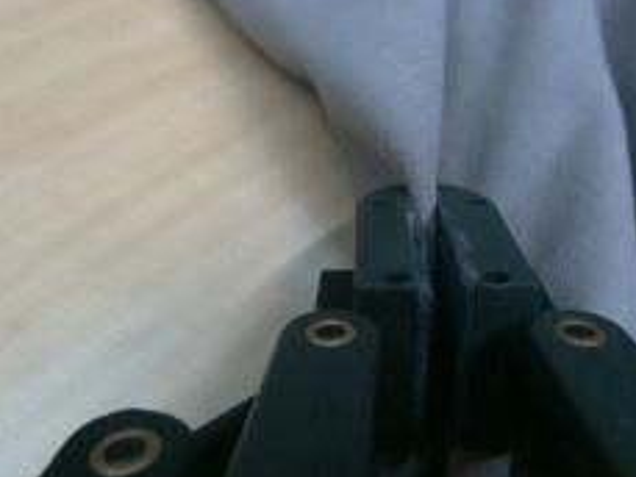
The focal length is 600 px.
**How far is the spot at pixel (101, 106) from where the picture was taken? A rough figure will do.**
Roughly 13 centimeters.

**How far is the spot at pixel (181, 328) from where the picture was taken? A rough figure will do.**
Roughly 11 centimeters.

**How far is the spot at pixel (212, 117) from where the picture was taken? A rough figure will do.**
Roughly 13 centimeters.

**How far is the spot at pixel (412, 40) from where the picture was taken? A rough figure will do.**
Roughly 12 centimeters.

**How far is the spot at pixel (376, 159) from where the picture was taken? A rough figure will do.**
Roughly 11 centimeters.

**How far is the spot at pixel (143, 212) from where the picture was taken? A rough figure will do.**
Roughly 12 centimeters.

